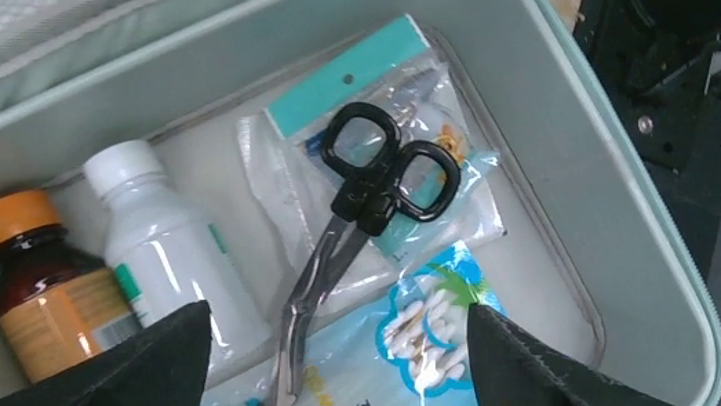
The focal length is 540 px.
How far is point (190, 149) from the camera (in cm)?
25.4
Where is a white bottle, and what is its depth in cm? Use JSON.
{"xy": [163, 253], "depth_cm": 20.8}
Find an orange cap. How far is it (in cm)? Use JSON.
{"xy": [10, 216], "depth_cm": 20.5}
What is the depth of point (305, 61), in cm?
26.2
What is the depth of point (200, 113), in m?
0.252
